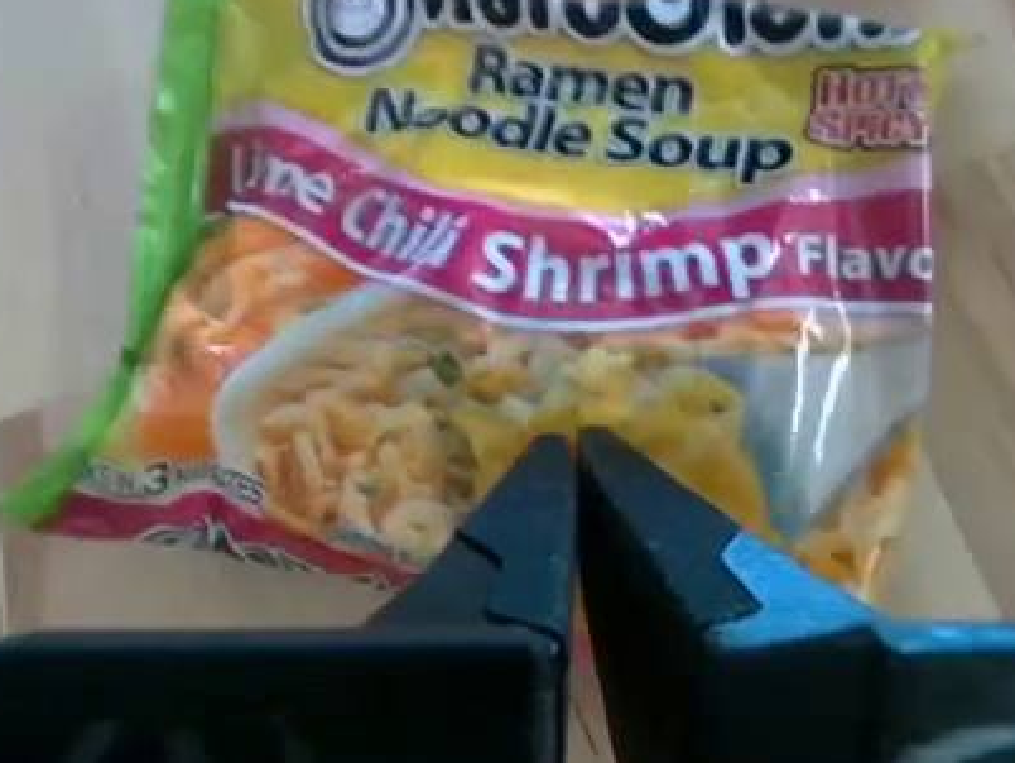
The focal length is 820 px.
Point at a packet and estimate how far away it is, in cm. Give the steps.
Position in the image: (541, 210)
Edges: (136, 239), (928, 334)
Span in the image = √((928 − 136)² + (334 − 239)²) = 798 px
True span ≈ 13.2 cm
Depth = focal length × true span / span in the image = 820 × 13.2 / 798 = 13.6 cm
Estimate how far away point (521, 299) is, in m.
0.123
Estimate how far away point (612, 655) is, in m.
0.084
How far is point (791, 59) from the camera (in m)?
0.127
